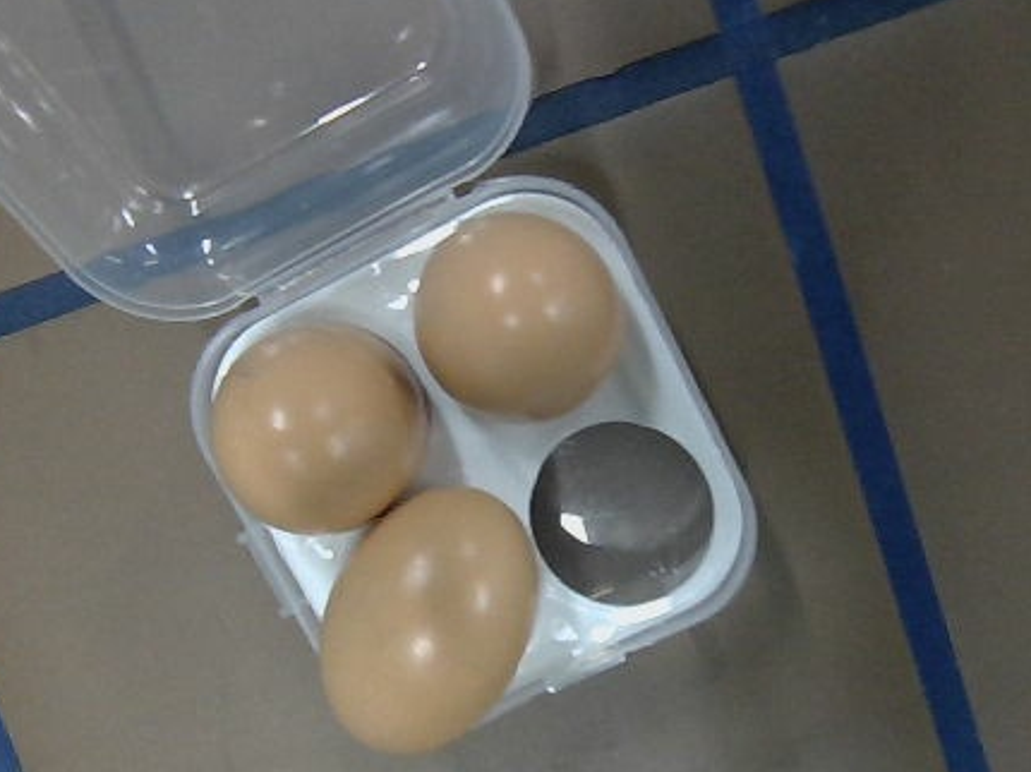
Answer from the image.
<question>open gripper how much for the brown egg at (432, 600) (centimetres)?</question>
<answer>Probably around 4 cm.</answer>
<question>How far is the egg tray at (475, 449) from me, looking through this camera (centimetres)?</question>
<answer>24 cm.</answer>
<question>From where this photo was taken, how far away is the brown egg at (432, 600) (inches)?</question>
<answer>Close to 8 in.</answer>
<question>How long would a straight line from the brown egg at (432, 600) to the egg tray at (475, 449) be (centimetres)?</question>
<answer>Somewhere around 4 cm.</answer>
